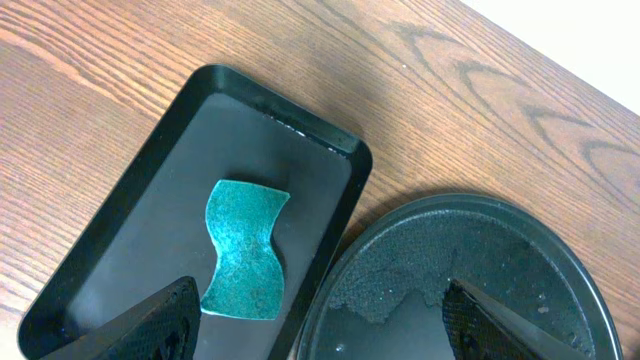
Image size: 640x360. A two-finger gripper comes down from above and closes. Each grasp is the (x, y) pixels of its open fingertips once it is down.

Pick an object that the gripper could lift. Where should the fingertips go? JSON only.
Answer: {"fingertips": [[197, 246], [289, 250]]}

